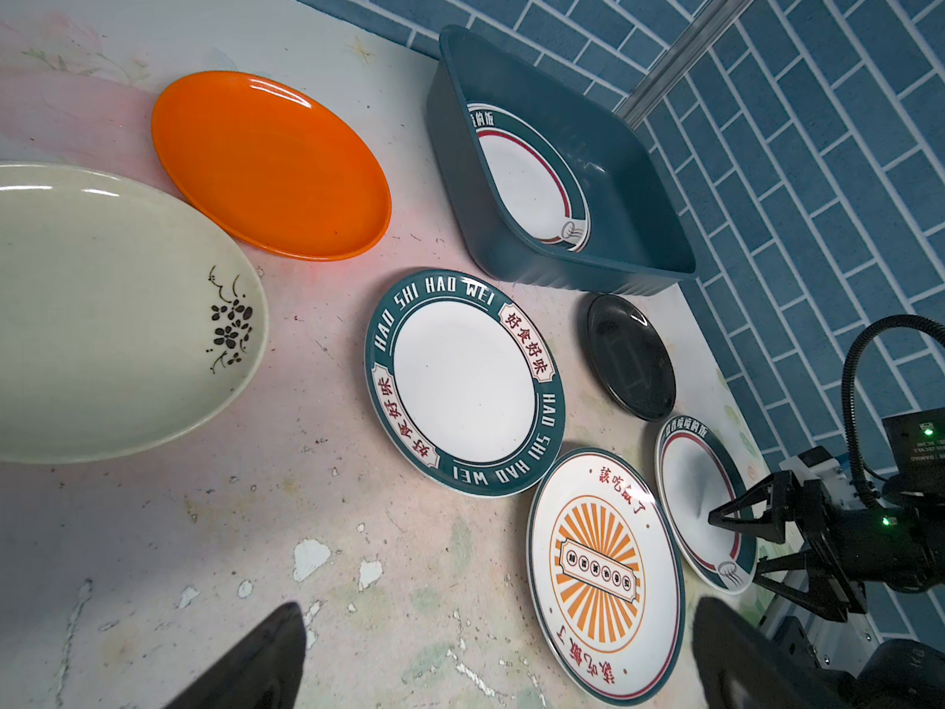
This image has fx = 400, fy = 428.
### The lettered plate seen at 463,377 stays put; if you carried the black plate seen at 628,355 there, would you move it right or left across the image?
Left.

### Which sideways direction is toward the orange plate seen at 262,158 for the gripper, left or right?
Left.

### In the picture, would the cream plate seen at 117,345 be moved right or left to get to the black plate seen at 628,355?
Right.

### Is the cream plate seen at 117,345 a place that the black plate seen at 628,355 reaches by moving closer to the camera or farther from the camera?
Closer.

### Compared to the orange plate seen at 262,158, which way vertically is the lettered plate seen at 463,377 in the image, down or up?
Down.

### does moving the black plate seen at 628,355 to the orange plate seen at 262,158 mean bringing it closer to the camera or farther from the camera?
Closer.

